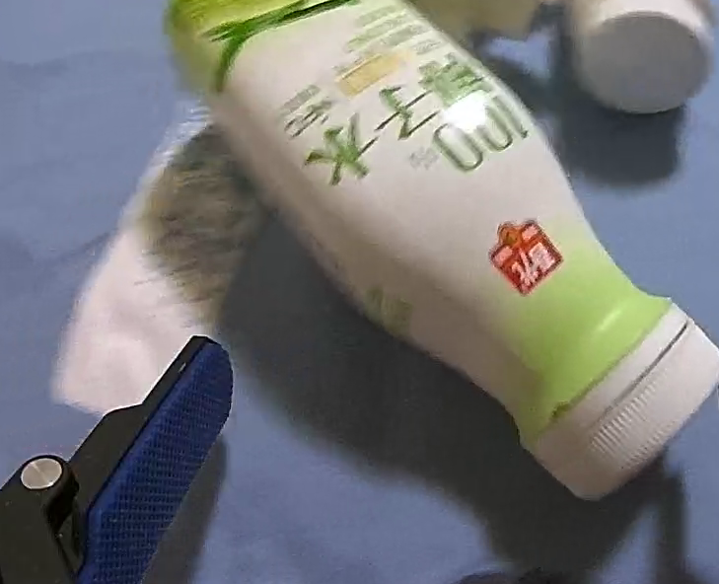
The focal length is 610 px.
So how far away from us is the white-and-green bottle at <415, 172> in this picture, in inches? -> 4.1in
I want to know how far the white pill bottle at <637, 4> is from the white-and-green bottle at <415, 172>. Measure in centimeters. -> 8.8cm
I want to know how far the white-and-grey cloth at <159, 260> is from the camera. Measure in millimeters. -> 158mm
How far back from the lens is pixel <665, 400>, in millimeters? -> 90mm
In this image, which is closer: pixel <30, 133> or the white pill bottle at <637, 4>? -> the white pill bottle at <637, 4>
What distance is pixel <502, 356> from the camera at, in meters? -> 0.102m
